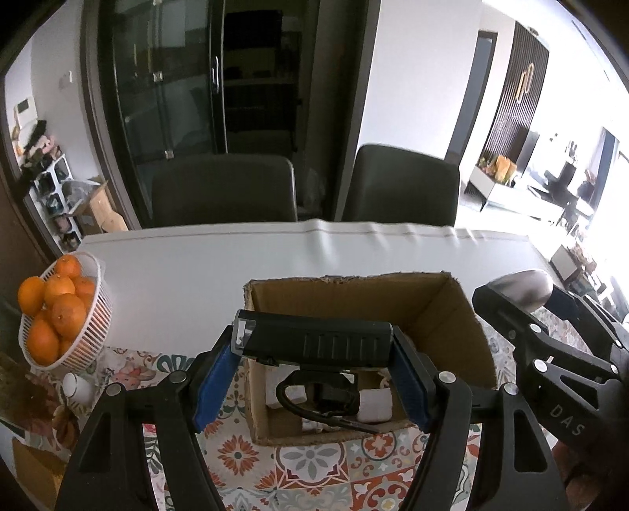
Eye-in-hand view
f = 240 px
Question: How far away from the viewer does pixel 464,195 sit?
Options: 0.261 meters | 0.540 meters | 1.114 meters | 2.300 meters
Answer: 2.300 meters

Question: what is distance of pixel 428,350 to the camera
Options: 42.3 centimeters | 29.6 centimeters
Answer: 29.6 centimeters

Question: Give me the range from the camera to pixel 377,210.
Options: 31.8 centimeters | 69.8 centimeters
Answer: 69.8 centimeters

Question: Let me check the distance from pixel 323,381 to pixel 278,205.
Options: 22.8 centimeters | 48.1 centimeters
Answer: 48.1 centimeters

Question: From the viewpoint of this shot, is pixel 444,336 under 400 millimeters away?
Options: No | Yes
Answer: Yes

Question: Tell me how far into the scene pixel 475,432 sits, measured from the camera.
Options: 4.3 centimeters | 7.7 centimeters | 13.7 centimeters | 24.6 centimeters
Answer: 24.6 centimeters

